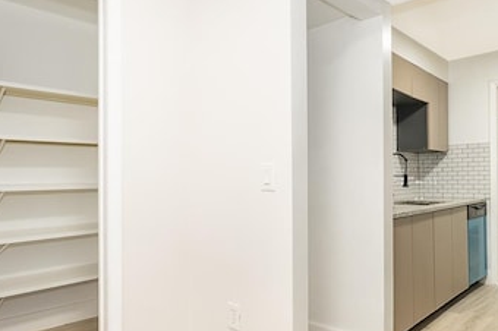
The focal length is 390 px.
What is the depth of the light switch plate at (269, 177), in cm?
188.5
